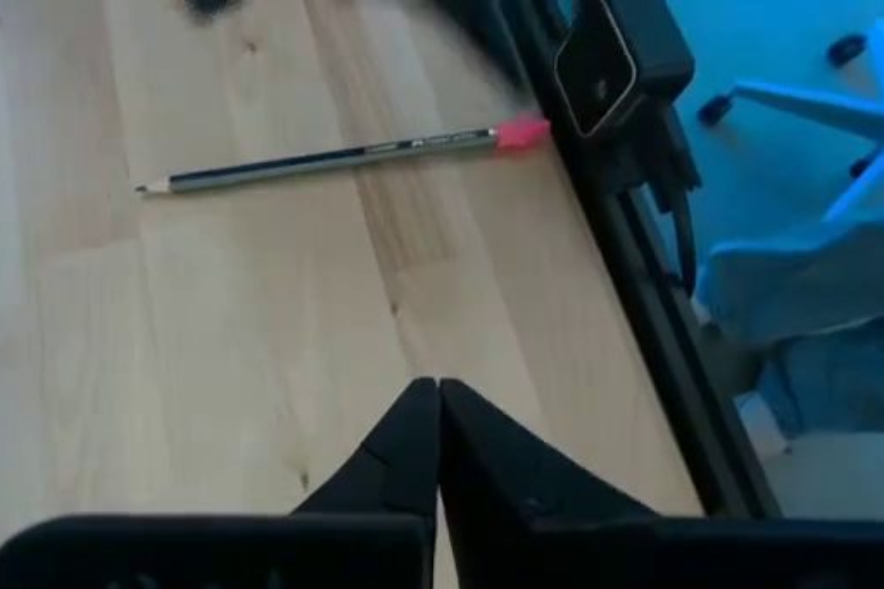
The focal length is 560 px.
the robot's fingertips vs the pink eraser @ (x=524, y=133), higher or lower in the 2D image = Lower.
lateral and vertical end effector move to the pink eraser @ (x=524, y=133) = 2.2 inches right, 1.8 inches up.
